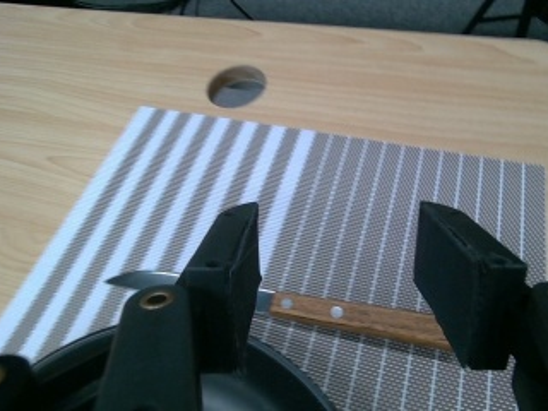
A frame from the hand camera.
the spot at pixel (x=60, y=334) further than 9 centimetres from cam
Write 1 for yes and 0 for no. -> 1
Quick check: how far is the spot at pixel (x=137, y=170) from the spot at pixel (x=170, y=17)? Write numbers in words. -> Eighteen centimetres.
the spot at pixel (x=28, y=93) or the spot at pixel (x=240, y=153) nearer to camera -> The spot at pixel (x=240, y=153).
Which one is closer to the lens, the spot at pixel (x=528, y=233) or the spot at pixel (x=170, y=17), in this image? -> The spot at pixel (x=528, y=233).
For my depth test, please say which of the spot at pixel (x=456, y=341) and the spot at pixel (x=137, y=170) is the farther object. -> The spot at pixel (x=137, y=170).
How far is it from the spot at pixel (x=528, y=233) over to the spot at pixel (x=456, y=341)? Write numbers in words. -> Seventeen centimetres.
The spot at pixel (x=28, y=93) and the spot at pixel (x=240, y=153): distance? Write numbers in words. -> Twenty-two centimetres.
